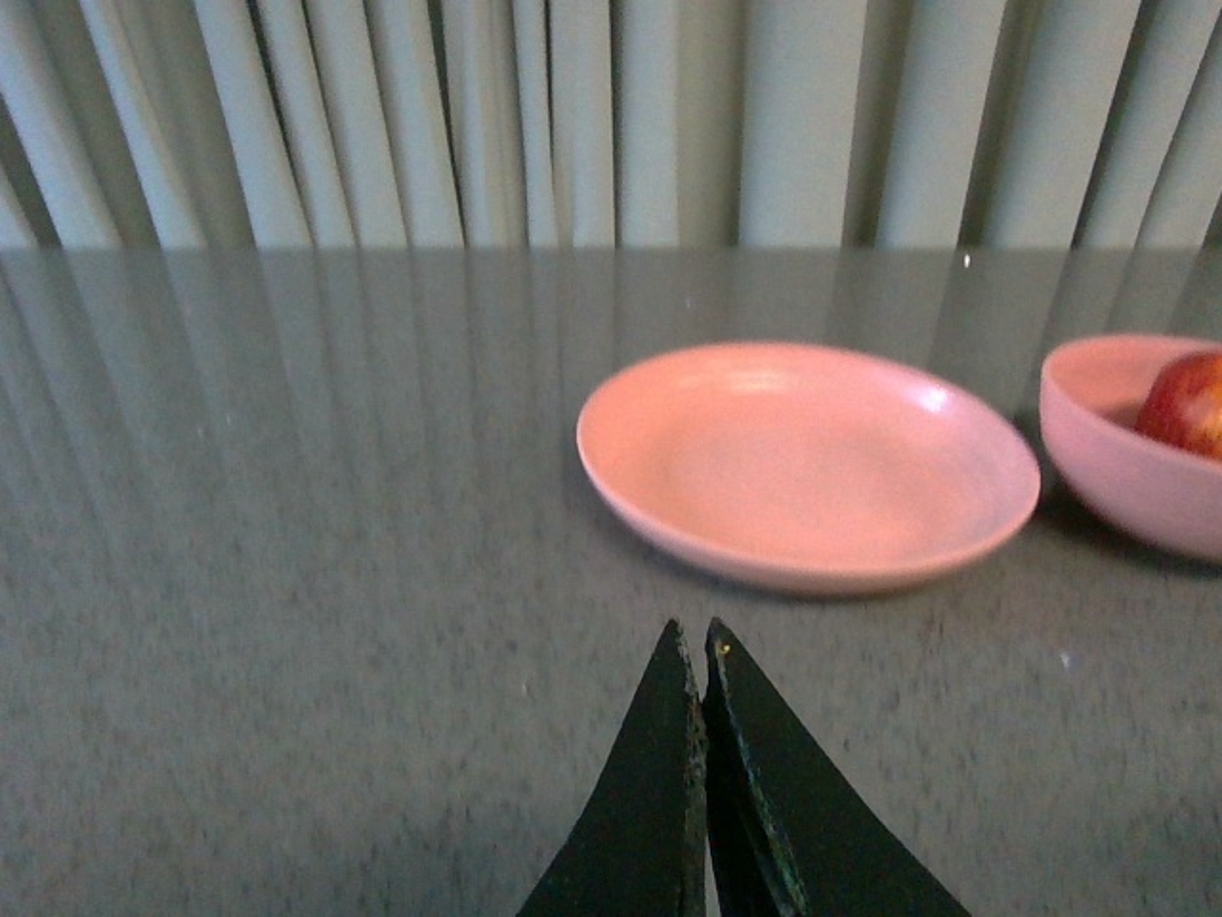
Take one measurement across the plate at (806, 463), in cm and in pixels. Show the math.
Physical size ≈ 18.3 cm
Edge pixels: (577, 445), (1038, 491)
Apparent size = sqrt((1038 - 577)^2 + (491 - 445)^2) = 463 px
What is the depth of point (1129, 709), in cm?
23.8
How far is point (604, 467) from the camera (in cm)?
32.7
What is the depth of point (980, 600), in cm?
28.2
